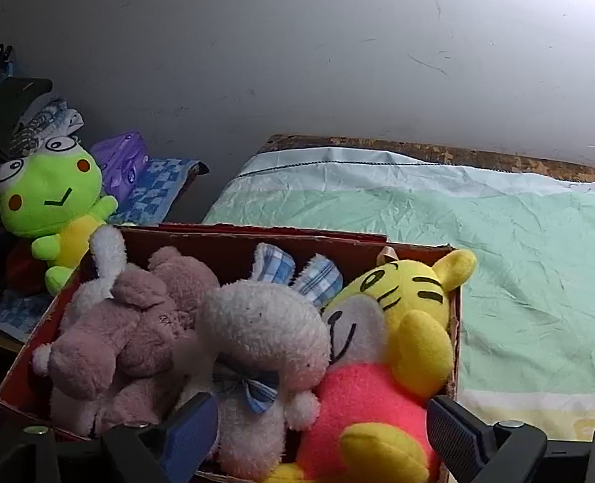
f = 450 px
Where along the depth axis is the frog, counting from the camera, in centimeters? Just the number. 50.5
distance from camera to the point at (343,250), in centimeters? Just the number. 34.3
